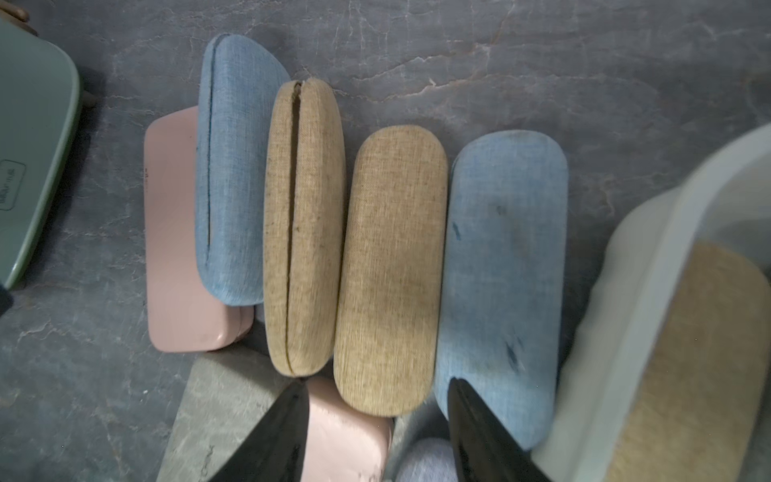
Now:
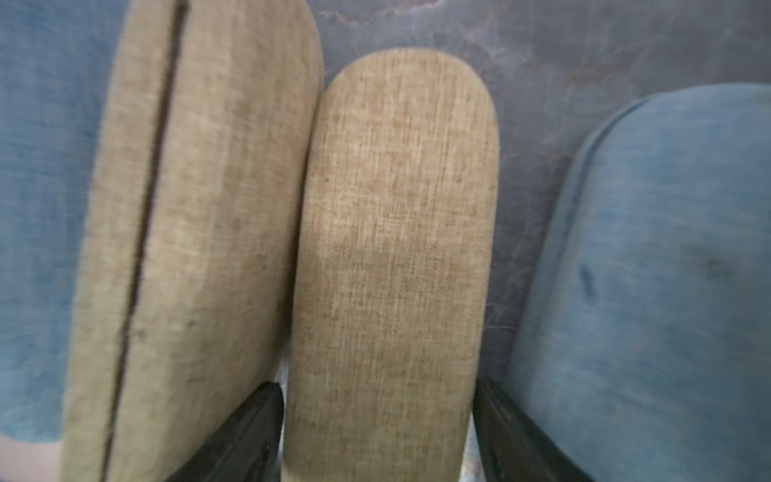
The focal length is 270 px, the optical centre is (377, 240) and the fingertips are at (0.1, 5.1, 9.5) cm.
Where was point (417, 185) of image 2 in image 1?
[405, 186]
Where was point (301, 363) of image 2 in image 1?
[348, 276]
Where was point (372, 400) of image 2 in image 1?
[384, 295]
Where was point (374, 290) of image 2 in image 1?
[385, 238]
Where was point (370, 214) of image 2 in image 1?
[382, 201]
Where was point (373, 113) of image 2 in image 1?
[384, 155]
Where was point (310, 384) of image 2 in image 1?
[353, 287]
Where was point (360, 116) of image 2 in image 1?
[377, 156]
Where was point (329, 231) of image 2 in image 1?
[362, 209]
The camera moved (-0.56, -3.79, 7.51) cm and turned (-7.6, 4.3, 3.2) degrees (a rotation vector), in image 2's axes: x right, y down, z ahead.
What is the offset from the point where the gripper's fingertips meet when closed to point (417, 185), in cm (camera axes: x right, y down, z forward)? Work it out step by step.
Match in image 1: (405, 186)
Lens distortion: small, but non-square pixels can throw off triangulation
Depth ≈ 7.5 cm
Right of the camera = (x - centre x) × depth / focal length = (417 - 377) × 7.5 / 270 = 1.1 cm
Down from the camera = (y - centre y) × depth / focal length = (185 - 240) × 7.5 / 270 = -1.5 cm
From the fingertips = (right, down, depth) - fingertips = (1.1, -1.5, 7.5) - (0.1, 5.1, 9.5) = (1.0, -6.6, -2.0) cm
If I closed now, would that point be between the fingertips? no
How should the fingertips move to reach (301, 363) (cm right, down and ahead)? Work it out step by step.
Match in image 1: (348, 276)
Lens distortion: small
With the camera's turn undone = (348, 276) rotated by (7.6, -4.3, -3.2) degrees = (329, 242)
Shift in y = 242 - 363 = -121 px
Pixels from centre = 242 - 240 = 2 px
Depth = (focal length × move down - pixels from centre × move ahead) / shift = (270 × (-3.79) - 2 × 7.51) / (-121) = (-1023.3 - 15.02) / (-121) = -1038.32 / (-121) = 8.6 cm
Right of the camera ≈ -2.4 cm
Down from the camera ≈ 3.7 cm
From the fingertips = (right, down, depth) - fingertips = (-2.4, 3.7, 8.6) - (0.1, 5.1, 9.5) = (-2.5, -1.4, -0.9) cm
If I closed now, would that point be between the fingertips? maybe
